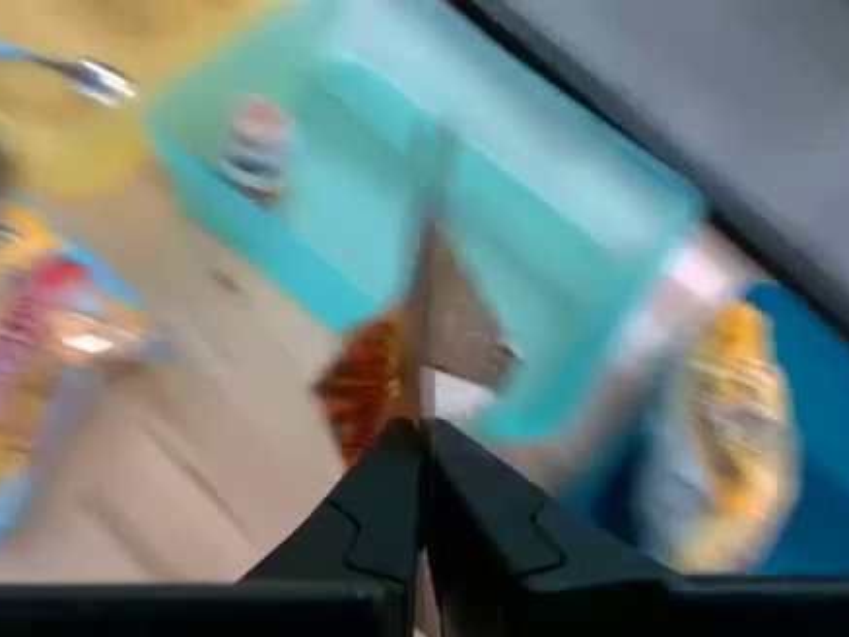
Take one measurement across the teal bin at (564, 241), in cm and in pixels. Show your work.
Real size ≈ 19.0 cm
Edges: (318, 320), (510, 58)
Size in pixels = √((510 − 318)² + (320 − 58)²) = 325 px
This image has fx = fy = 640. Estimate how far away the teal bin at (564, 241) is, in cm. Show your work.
Distance = focal length × real size ÷ size in pixels = 640 × 19.0 ÷ 325 = 37.4 cm
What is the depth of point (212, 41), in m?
0.331
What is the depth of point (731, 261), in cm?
42.9
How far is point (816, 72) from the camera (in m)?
0.523
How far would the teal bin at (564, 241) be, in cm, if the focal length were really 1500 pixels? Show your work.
Distance = focal length × real size ÷ size in pixels = 1500 × 19.0 ÷ 325 = 87.7 cm
